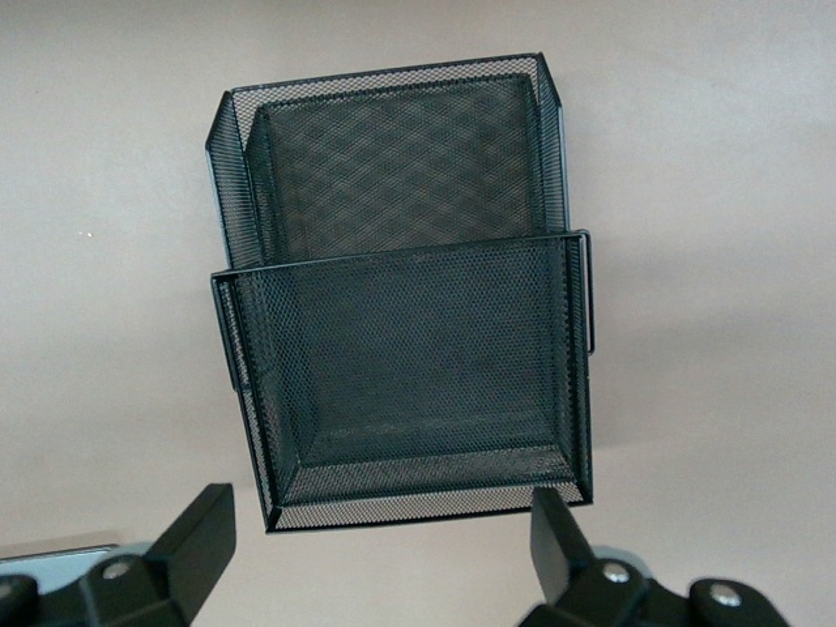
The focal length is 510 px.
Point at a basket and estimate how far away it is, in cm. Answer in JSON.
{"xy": [463, 388], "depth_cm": 50.5}
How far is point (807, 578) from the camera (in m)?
0.55
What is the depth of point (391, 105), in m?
0.45
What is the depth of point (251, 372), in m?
0.38
